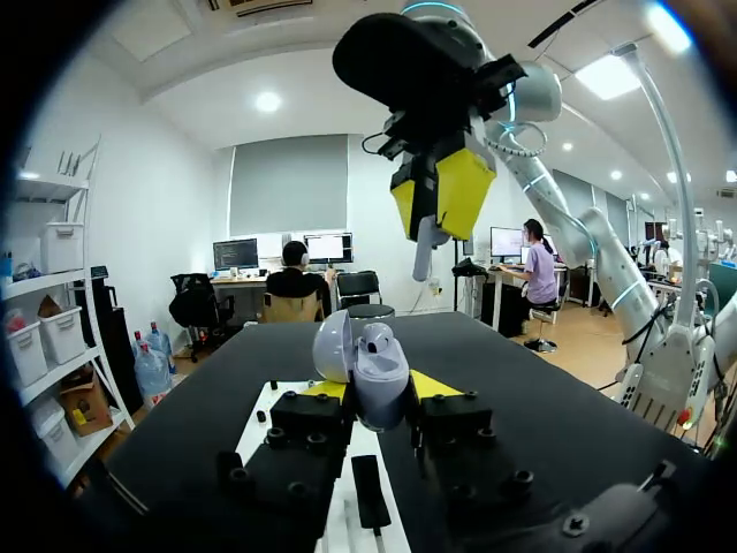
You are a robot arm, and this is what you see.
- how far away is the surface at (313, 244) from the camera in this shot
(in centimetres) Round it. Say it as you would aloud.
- two hundred fifty-four centimetres
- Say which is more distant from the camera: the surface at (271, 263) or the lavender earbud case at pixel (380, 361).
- the surface at (271, 263)
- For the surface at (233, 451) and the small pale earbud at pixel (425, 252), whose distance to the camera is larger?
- the surface at (233, 451)
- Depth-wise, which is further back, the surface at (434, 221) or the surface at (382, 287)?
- the surface at (382, 287)
